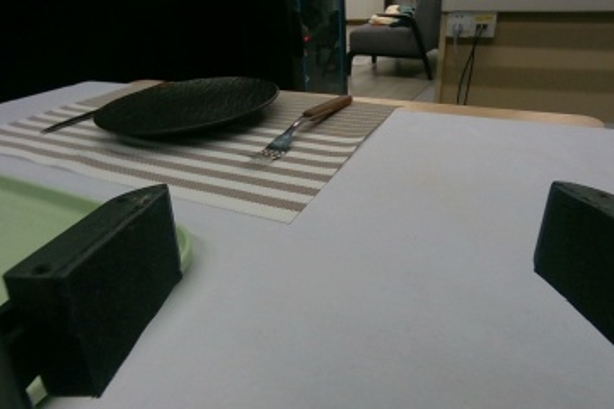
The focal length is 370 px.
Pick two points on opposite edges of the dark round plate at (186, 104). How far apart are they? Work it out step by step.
Actual span ~ 20.3 cm
Edge pixels: (94, 120), (278, 91)
Apparent span = sqrt((278 - 94)**2 + (120 - 91)**2) = 186 px
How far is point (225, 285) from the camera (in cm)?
20.5
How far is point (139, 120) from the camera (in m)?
0.42
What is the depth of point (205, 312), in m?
0.19
